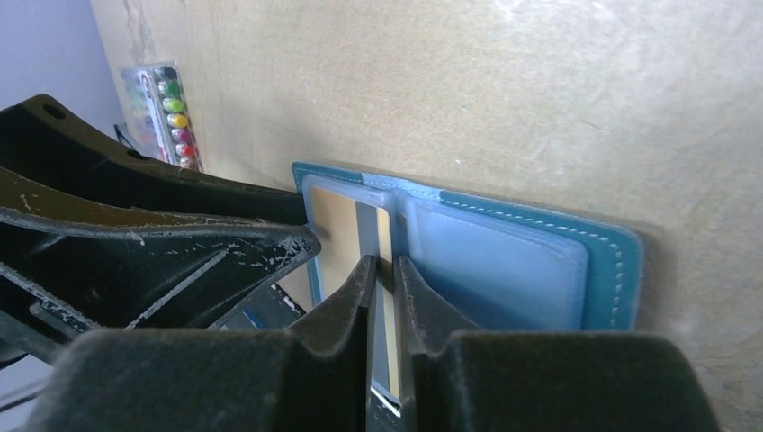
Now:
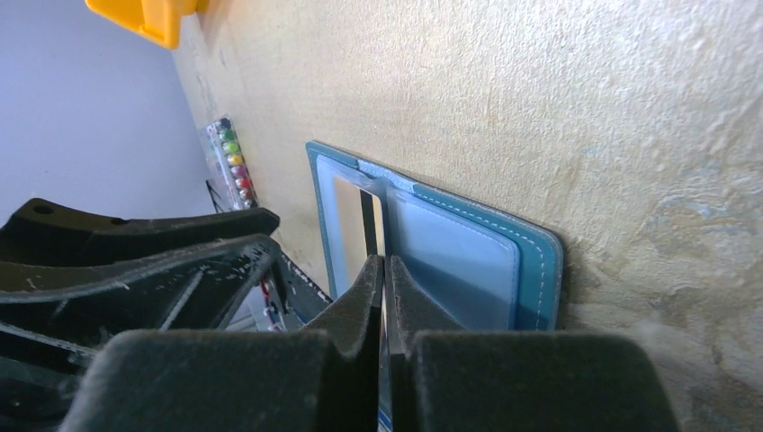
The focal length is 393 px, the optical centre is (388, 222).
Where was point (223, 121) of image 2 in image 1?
[167, 70]
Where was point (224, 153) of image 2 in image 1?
[163, 109]
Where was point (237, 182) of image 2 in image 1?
[179, 148]
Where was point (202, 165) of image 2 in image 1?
[115, 108]
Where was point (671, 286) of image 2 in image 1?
out of view
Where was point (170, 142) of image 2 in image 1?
[68, 71]
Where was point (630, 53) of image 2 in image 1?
out of view
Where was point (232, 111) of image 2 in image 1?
[182, 60]
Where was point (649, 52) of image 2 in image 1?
out of view
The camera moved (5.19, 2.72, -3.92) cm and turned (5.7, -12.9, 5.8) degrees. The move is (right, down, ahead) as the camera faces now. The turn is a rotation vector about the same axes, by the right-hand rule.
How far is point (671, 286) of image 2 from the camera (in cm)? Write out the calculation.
In image 1: out of view, so can't triangulate
Estimated depth ≈ 7.8 cm
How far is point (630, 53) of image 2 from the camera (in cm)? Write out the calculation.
In image 1: out of view, so can't triangulate
Estimated depth ≈ 7.0 cm
